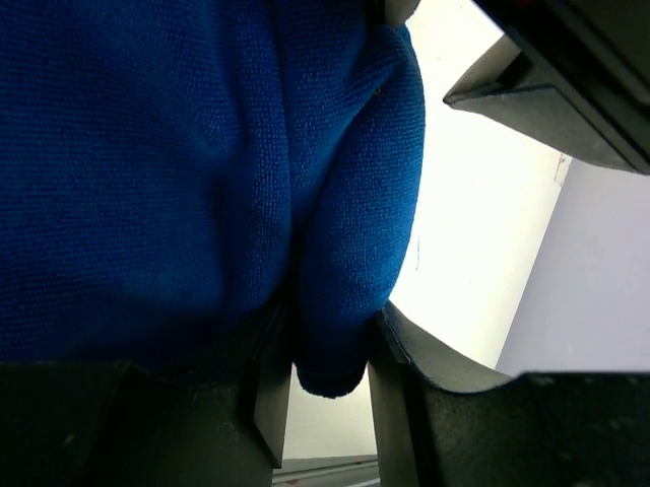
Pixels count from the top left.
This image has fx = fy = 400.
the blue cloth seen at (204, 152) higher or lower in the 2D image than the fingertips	higher
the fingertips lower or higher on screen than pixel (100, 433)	higher
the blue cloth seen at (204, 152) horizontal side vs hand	left
